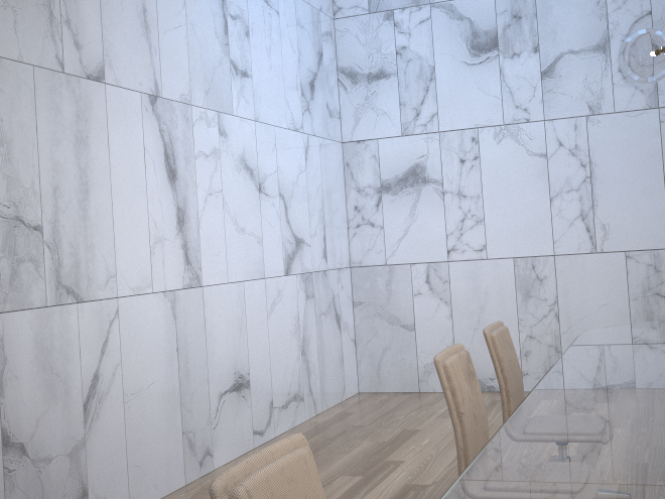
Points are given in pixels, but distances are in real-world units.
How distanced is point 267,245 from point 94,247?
228cm

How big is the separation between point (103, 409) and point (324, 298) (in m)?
3.47

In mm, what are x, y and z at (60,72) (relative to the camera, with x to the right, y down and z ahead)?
(-1472, -962, 4827)

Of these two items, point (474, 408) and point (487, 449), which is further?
point (474, 408)

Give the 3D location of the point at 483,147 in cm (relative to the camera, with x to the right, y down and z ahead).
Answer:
(143, -96, 843)

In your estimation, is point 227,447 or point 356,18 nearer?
point 227,447

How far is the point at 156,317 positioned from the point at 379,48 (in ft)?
14.1

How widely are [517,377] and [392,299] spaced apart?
4.03 meters

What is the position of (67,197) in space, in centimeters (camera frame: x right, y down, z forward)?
(-143, -28, 481)

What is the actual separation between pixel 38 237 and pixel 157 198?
118 centimetres

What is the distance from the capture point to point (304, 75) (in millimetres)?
8107

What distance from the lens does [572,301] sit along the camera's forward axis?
8.17 metres

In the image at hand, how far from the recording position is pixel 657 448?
99.1 inches

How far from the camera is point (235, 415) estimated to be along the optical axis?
646 cm

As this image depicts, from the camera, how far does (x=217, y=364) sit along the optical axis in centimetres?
626

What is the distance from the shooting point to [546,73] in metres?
8.19

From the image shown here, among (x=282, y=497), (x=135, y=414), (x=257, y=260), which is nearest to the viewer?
(x=282, y=497)

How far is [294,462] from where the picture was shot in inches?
84.7

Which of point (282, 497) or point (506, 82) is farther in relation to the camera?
point (506, 82)

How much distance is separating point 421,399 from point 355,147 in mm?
2542

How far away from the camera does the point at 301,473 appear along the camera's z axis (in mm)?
2163

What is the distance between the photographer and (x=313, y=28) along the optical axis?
8.39 m

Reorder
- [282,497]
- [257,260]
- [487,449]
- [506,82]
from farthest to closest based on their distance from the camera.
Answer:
[506,82], [257,260], [487,449], [282,497]
